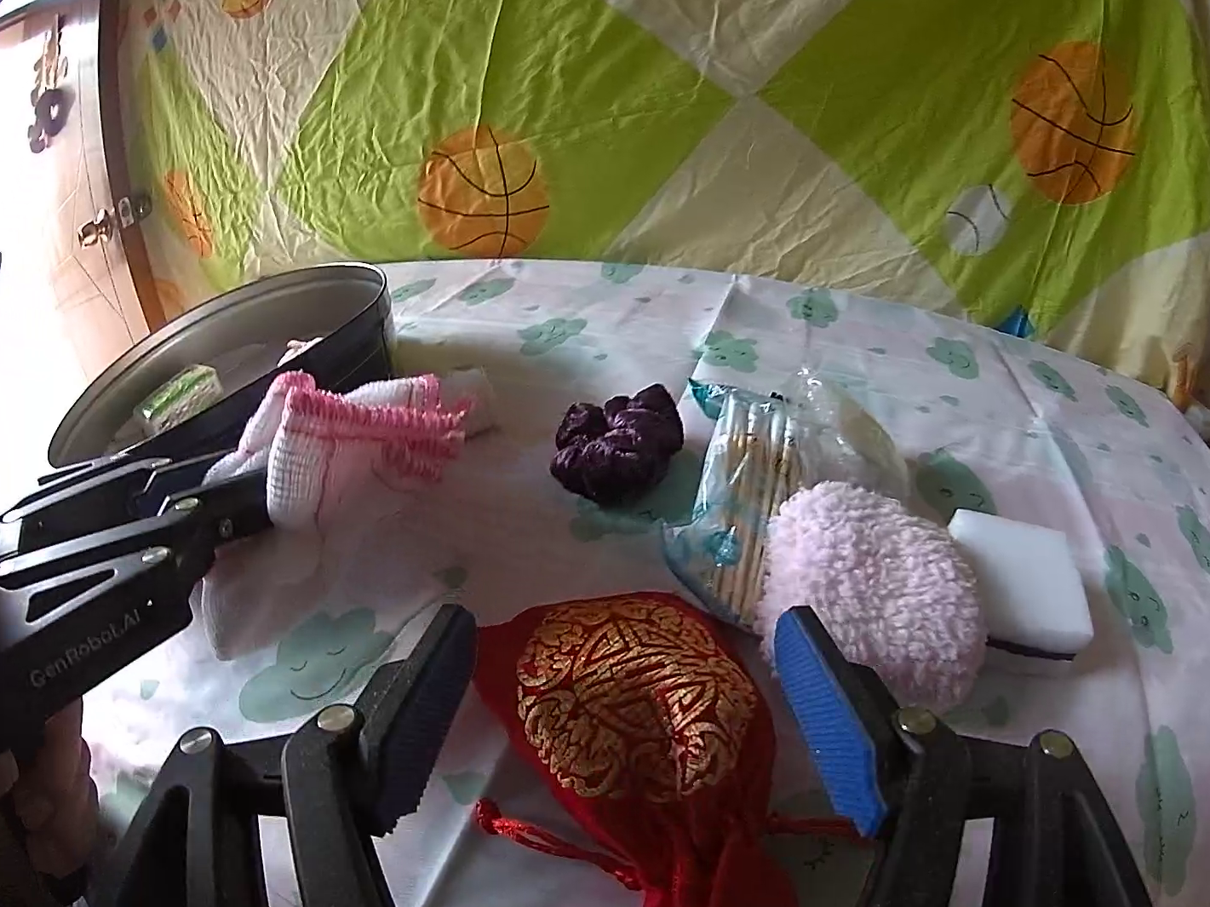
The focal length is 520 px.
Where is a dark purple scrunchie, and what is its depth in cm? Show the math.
Position in the image: (618, 444)
Endpoints: (550, 466), (683, 433)
Size in pixels = sqrt((683 - 550)**2 + (466 - 433)**2) = 137 px
True size ~ 5.7 cm
Distance from the camera = focal length * true size / size in pixels = 520 * 5.7 / 137 = 21.6 cm
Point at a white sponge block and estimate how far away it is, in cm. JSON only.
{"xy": [1027, 580], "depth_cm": 14.0}
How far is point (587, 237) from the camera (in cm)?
46.1
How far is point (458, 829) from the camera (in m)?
0.12
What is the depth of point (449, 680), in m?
0.09
